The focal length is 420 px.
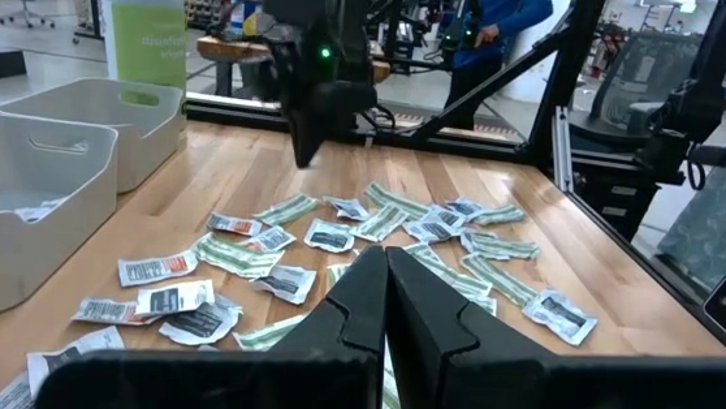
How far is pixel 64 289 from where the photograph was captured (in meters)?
0.32

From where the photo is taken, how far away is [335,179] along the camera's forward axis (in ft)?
1.94

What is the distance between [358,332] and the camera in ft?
0.21

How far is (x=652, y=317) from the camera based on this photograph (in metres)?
0.41

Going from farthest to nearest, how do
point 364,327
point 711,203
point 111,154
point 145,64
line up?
point 711,203
point 145,64
point 111,154
point 364,327

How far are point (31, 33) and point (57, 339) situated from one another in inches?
236.03

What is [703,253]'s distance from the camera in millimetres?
2469

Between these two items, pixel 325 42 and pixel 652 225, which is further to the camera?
pixel 652 225

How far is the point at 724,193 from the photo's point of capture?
239.2 cm

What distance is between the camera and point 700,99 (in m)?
0.71

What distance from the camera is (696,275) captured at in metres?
2.49

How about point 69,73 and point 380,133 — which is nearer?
point 380,133

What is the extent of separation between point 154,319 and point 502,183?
0.54 m

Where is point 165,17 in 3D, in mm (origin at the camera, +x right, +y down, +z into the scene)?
(-277, -262, 576)

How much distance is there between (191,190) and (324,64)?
0.21m

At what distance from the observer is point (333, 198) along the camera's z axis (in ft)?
1.74

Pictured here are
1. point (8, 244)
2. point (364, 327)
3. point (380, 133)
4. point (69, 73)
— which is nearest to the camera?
point (364, 327)

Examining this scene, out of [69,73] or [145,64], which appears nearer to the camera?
[145,64]

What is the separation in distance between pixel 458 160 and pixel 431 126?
3.00 inches

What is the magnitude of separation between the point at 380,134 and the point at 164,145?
35.9 cm

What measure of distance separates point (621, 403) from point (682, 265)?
3.19 meters

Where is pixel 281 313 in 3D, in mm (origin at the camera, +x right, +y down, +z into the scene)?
(-65, 86, 334)

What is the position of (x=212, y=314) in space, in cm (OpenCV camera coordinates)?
(-11.4, 8.3, 31.5)
